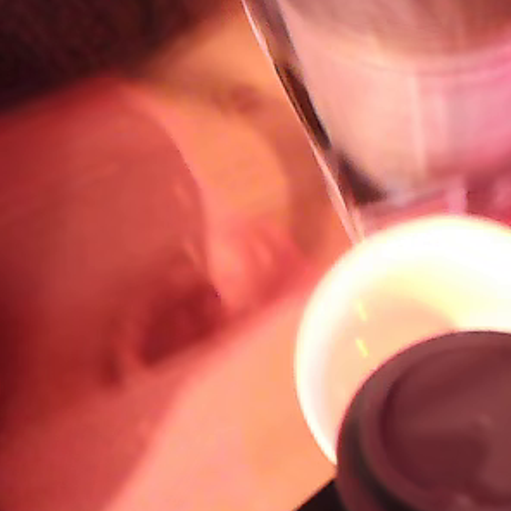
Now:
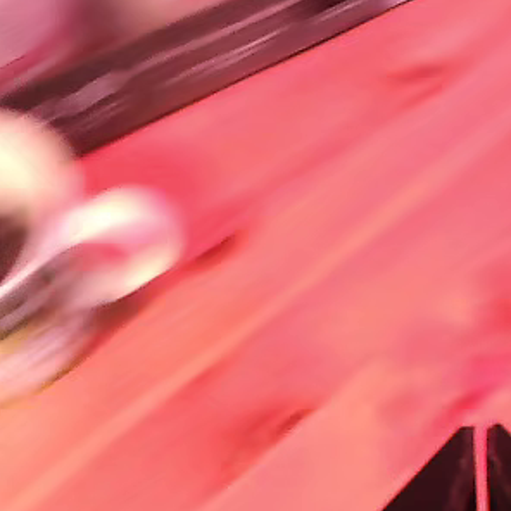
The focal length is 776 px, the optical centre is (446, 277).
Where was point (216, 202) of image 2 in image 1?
out of view
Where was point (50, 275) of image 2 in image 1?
out of view
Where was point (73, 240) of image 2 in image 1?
out of view
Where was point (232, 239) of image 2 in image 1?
out of view
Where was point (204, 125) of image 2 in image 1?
out of view
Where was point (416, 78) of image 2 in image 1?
out of view
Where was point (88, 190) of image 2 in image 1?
out of view
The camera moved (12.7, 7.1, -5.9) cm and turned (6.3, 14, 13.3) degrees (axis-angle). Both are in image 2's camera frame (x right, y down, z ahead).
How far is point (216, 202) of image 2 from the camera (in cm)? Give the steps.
Match in image 1: out of view, so can't triangulate
Depth ~ 37.1 cm
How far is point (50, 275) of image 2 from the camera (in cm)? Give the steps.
Match in image 1: out of view, so can't triangulate
Depth ~ 27.2 cm
